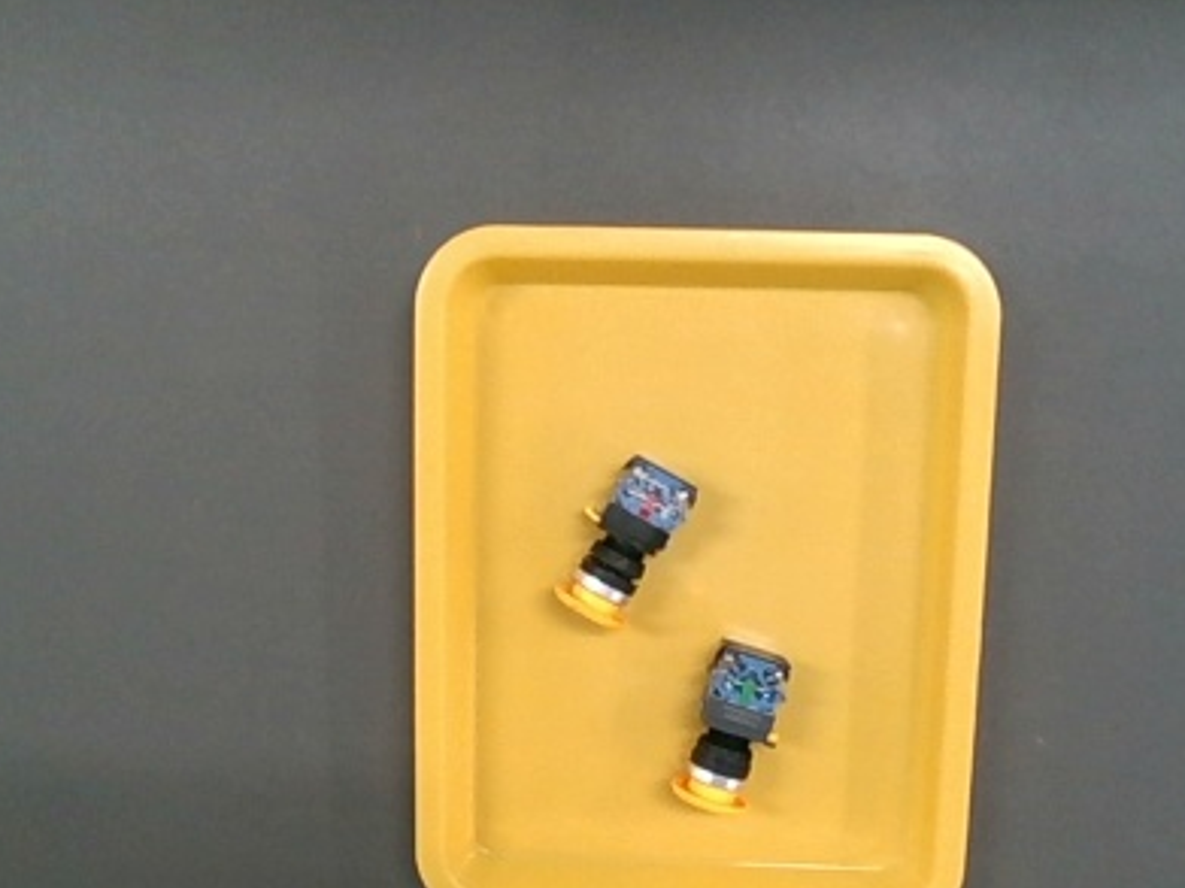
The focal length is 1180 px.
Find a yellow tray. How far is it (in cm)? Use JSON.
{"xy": [853, 431], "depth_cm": 56.1}
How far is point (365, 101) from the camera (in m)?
0.55
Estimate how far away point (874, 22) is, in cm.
53.7
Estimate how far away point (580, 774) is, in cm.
59.0
